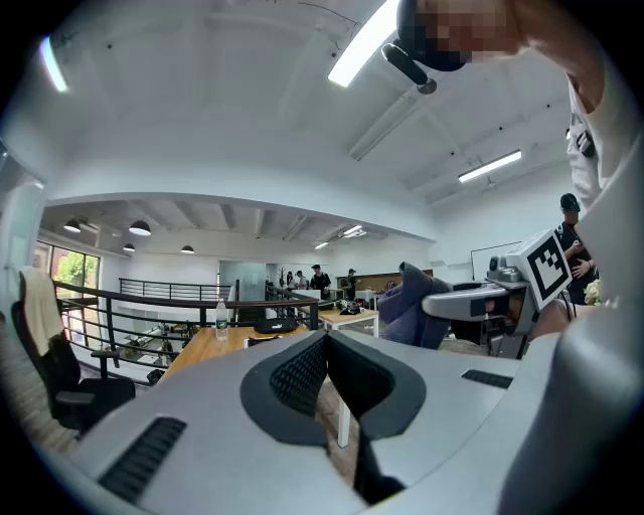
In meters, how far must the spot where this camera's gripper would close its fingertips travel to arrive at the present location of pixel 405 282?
0.13

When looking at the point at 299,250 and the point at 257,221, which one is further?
the point at 299,250

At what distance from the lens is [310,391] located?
3.08 inches

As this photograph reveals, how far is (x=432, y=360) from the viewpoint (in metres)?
0.06

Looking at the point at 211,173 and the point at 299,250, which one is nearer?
the point at 211,173

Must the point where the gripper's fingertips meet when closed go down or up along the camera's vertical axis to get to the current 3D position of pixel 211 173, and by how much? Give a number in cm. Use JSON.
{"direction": "up", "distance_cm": 105.0}

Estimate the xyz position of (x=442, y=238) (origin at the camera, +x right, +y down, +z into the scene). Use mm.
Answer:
(3095, -460, 3339)

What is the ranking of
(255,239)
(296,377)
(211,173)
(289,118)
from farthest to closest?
1. (255,239)
2. (289,118)
3. (211,173)
4. (296,377)

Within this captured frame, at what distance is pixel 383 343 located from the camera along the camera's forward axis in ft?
0.27

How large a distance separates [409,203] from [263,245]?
5.46m

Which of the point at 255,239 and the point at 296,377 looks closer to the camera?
the point at 296,377

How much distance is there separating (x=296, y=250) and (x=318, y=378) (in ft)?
20.51

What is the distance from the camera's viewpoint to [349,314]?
6.661ft

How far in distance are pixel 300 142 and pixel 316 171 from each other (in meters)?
0.61

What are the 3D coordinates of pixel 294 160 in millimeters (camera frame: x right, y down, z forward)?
(-419, -1419, 1999)

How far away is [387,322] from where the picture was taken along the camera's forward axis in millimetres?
217

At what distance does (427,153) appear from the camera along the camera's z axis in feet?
7.36

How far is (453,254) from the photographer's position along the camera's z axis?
307.2 cm

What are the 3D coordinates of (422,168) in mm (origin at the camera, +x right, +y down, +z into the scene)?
(2179, -1941, 2715)

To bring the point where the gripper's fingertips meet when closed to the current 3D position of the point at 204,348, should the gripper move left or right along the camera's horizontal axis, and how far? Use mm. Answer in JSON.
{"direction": "left", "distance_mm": 792}

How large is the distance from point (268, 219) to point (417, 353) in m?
5.74

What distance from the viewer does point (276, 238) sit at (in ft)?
20.77

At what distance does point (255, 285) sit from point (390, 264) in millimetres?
5550

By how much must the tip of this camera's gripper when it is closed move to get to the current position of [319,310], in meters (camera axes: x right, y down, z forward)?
(-0.060, 0.777, 2.155)

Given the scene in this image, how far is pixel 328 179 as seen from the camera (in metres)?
2.20

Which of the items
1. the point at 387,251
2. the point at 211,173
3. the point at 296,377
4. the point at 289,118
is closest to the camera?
the point at 296,377

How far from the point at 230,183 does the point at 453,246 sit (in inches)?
181.92
